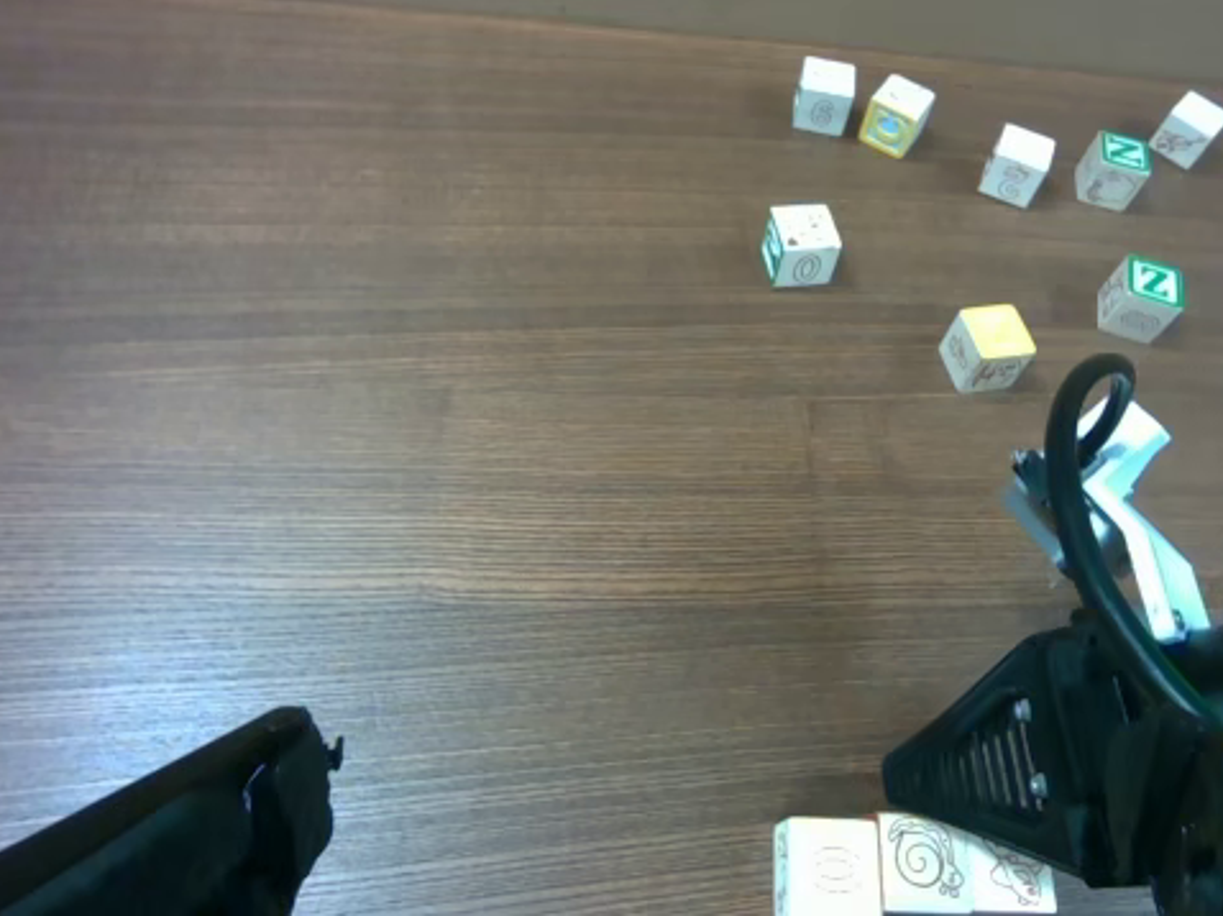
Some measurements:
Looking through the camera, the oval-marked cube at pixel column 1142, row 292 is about 424 mm away.
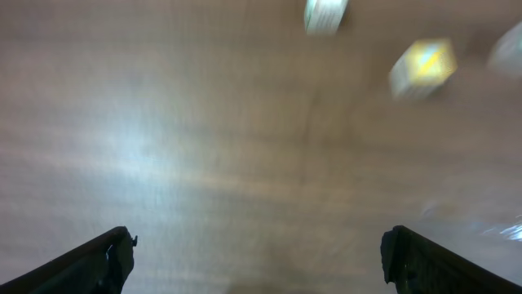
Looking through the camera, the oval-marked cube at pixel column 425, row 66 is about 209 mm away.
